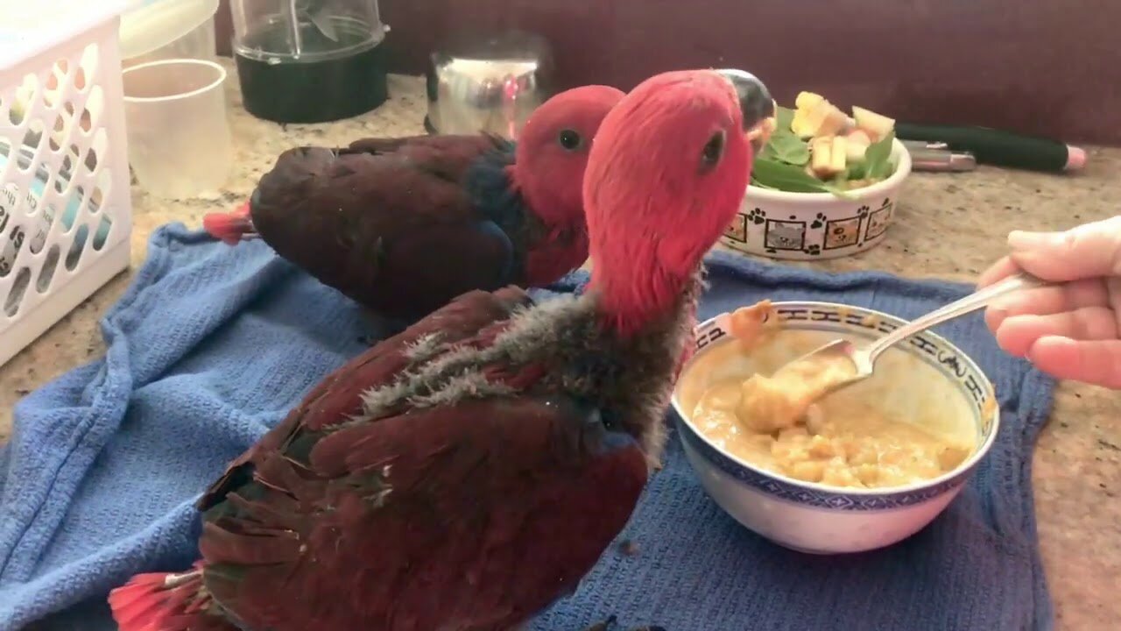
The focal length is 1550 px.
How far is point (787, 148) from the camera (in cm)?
75.8
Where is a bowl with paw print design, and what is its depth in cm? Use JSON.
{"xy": [817, 219], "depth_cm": 74.8}
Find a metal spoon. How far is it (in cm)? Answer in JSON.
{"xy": [903, 332], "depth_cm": 63.1}
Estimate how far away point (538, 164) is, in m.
0.665
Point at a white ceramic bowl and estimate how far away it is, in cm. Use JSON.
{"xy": [832, 504], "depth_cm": 55.5}
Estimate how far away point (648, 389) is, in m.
0.532
